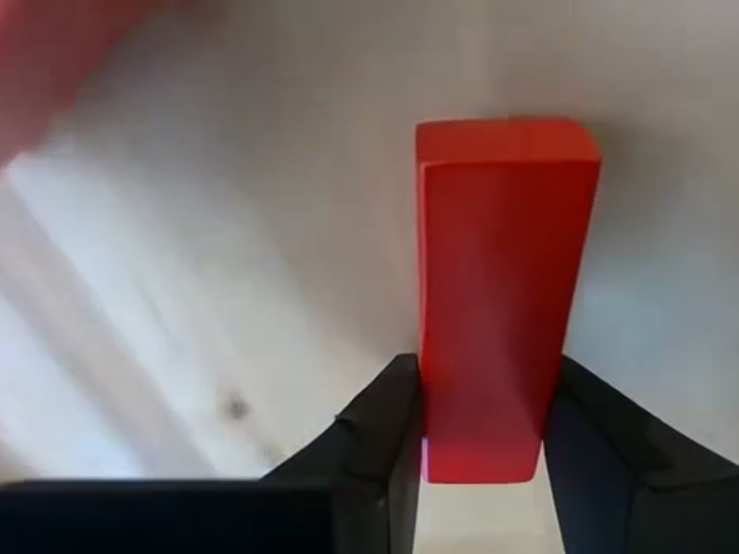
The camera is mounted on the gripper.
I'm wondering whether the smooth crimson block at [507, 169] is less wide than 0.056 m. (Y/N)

Y

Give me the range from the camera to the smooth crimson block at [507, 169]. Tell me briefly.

0.065 m, roughly.

